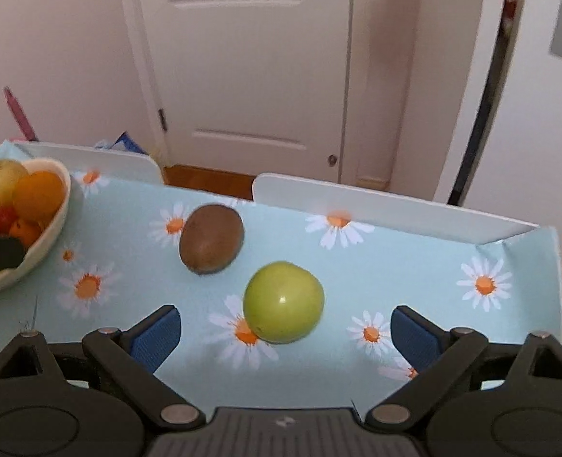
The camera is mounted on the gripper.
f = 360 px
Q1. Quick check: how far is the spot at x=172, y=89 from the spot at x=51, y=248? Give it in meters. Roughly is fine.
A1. It comes to 1.16 meters.

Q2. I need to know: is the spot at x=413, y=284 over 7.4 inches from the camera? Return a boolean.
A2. True

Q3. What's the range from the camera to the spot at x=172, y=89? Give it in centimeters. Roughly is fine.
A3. 131 centimeters from the camera.

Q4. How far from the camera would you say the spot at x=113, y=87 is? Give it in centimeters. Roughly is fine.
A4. About 118 centimeters.

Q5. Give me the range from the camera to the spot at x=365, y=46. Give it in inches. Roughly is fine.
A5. That's 39 inches.

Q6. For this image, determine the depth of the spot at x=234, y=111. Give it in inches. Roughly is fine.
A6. Approximately 52 inches.

